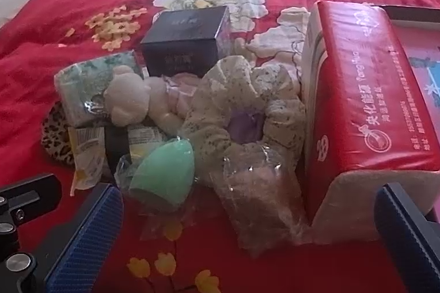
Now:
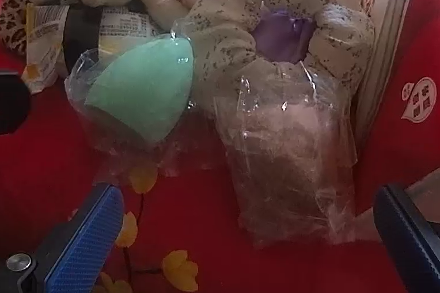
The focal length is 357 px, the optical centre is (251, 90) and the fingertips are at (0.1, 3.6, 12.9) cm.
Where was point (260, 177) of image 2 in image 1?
[243, 212]
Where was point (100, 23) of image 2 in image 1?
[127, 137]
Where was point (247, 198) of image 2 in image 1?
[240, 228]
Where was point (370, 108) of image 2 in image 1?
[308, 157]
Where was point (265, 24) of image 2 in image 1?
[233, 120]
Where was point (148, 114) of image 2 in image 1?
[171, 188]
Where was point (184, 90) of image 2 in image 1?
[190, 170]
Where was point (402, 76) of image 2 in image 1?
[316, 137]
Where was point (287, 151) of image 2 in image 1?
[256, 193]
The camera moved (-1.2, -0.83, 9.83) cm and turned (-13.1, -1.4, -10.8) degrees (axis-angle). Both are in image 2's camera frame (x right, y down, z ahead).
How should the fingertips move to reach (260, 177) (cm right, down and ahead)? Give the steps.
Same point in image 1: (243, 212)
Lens distortion: too large to triangulate
Estimated depth ≈ 13.7 cm
Right of the camera = (x - centre x) · depth / focal length = (260 - 251) · 13.7 / 357 = 0.3 cm
Down from the camera = (y - centre y) · depth / focal length = (177 - 90) · 13.7 / 357 = 3.3 cm
From the fingertips = (right, down, depth) - fingertips = (0.3, 3.3, 13.7) - (0.1, 3.6, 12.9) = (0.2, -0.3, 0.8) cm
Between the fingers? maybe
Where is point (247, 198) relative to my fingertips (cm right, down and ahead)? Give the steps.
Same point in image 1: (240, 228)
Lens distortion: too large to triangulate
Estimated depth ≈ 14.4 cm
Right of the camera = (x - centre x) · depth / focal length = (247 - 251) · 14.4 / 357 = -0.2 cm
Down from the camera = (y - centre y) · depth / focal length = (198 - 90) · 14.4 / 357 = 4.4 cm
From the fingertips = (right, down, depth) - fingertips = (-0.2, 4.4, 14.4) - (0.1, 3.6, 12.9) = (-0.3, 0.8, 1.5) cm
Between the fingers? maybe
